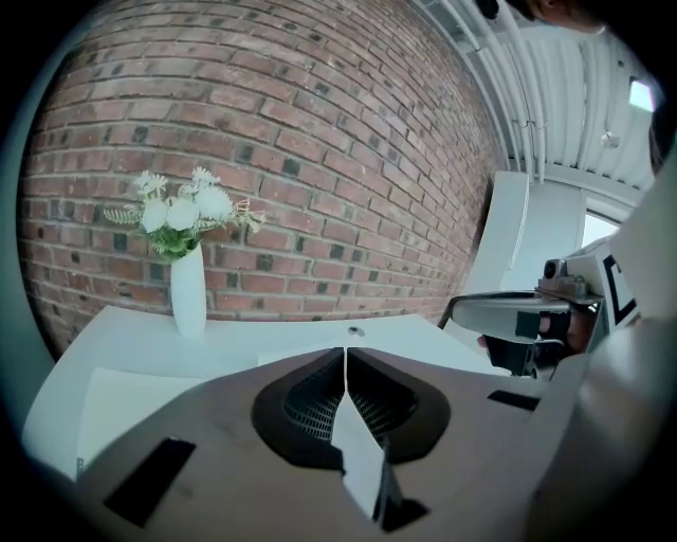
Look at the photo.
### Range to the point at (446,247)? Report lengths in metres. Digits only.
0.799

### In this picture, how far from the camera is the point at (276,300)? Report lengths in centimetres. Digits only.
41.2

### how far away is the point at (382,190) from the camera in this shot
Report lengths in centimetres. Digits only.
46.2

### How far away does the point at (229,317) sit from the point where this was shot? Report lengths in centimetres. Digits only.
35.5

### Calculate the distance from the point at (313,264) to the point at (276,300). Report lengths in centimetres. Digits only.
14.1

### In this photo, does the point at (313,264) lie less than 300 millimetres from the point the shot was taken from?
no

